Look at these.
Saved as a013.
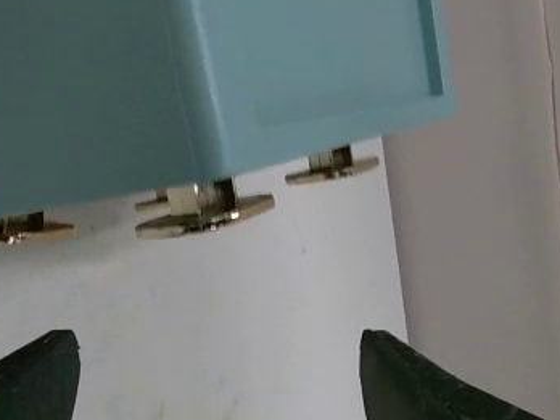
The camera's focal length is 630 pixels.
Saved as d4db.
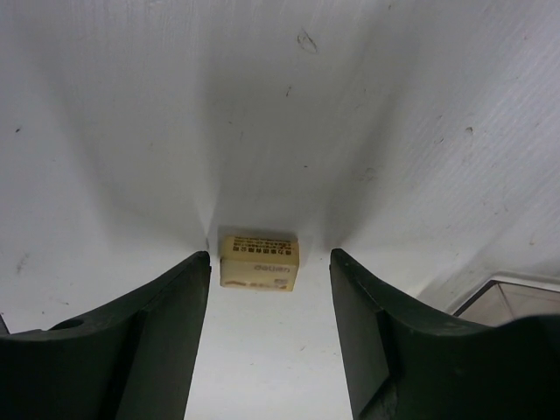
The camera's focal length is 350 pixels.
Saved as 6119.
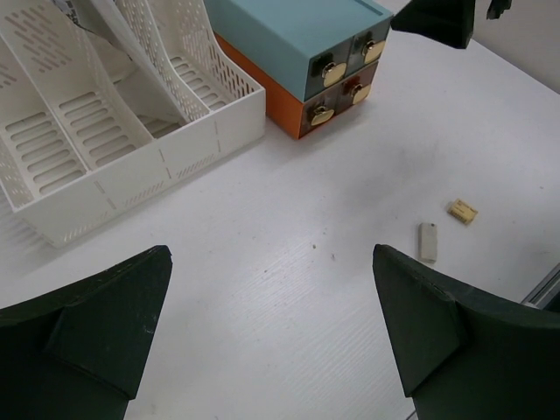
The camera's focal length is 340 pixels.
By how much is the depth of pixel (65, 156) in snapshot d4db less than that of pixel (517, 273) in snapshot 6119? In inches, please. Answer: 12.5 inches
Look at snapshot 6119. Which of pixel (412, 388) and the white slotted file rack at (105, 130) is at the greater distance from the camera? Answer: The white slotted file rack at (105, 130)
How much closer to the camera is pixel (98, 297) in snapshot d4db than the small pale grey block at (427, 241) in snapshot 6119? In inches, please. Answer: 10.5 inches
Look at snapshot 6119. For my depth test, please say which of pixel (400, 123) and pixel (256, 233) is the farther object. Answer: Pixel (400, 123)
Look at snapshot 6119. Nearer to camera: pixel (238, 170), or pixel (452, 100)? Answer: Pixel (238, 170)
